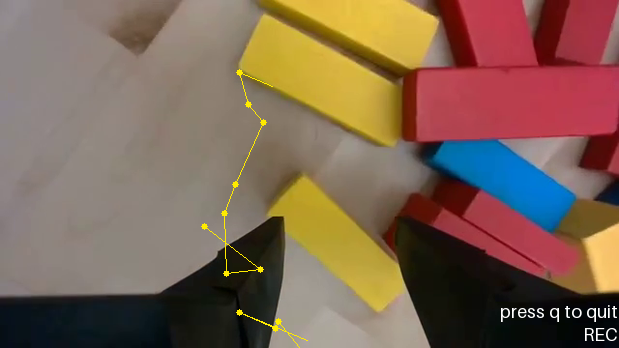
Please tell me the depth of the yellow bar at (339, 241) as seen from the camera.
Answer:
The yellow bar at (339, 241) appears at a camera distance of 14.3 cm.
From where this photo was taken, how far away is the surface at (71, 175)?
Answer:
The depth of the surface at (71, 175) is 14.2 cm.
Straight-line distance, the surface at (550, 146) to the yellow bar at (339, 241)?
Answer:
Going straight from the surface at (550, 146) to the yellow bar at (339, 241) covers 12.4 cm.
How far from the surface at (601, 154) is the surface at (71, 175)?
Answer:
distance from the surface at (71, 175) to the surface at (601, 154) is roughly 25.8 cm
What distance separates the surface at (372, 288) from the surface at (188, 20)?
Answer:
The real-world distance between the surface at (372, 288) and the surface at (188, 20) is approximately 14.8 cm.
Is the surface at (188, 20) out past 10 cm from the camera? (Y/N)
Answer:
Y
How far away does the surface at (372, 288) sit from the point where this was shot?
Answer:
Seen from the camera, the surface at (372, 288) lies at a depth of 14.7 cm.
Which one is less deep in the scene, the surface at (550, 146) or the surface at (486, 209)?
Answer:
In this photo, of the surface at (550, 146) and the surface at (486, 209), the one closer to the camera is the surface at (486, 209).
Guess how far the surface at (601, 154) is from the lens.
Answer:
Measured from the camera, the surface at (601, 154) is 15.7 cm away.
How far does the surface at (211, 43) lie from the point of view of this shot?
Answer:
In camera coordinates, the surface at (211, 43) has a depth of 14.0 cm.
